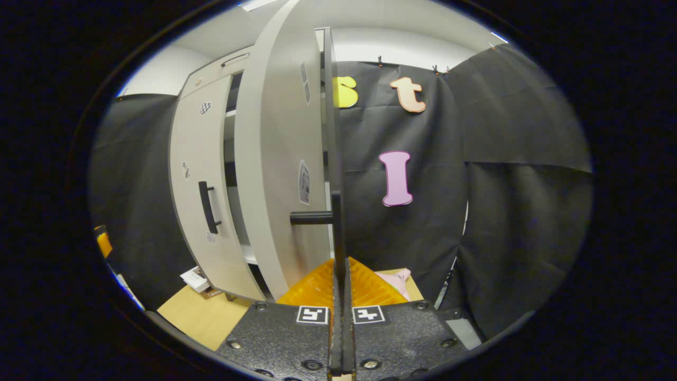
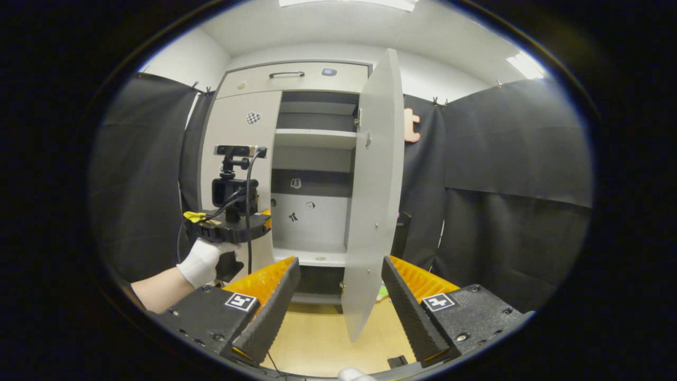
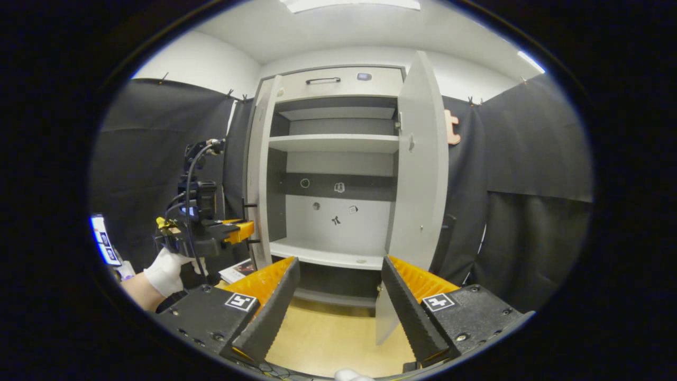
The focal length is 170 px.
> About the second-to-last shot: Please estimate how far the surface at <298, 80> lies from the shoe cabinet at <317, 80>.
About 6.1 centimetres apart.
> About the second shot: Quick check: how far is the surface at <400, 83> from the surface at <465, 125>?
I'd say 107.8 centimetres.
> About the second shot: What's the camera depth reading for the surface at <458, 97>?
Its depth is about 101.3 centimetres.
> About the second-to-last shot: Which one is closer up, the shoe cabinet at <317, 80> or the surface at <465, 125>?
The shoe cabinet at <317, 80> is closer to the camera.
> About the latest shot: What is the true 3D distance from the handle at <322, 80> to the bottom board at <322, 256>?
My estimate is 71.6 centimetres.
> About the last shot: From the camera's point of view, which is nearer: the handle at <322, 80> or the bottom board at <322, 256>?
The handle, I think.
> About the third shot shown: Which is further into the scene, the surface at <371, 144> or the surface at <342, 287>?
I'd go with the surface at <342, 287>.
